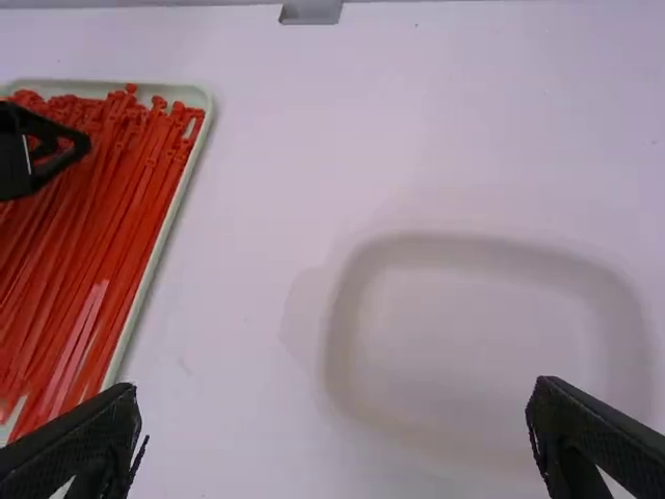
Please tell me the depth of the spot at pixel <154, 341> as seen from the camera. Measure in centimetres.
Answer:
Depth: 31.3 centimetres.
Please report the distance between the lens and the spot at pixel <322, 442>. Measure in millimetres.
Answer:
Approximately 267 millimetres.
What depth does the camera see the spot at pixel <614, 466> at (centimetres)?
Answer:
It's roughly 6.8 centimetres from the lens.
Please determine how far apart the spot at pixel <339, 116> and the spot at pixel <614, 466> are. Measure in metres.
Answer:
I'd say 0.339 metres.
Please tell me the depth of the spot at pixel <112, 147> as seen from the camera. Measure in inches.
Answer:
Roughly 15.1 inches.
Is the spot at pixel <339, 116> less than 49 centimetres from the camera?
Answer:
Yes
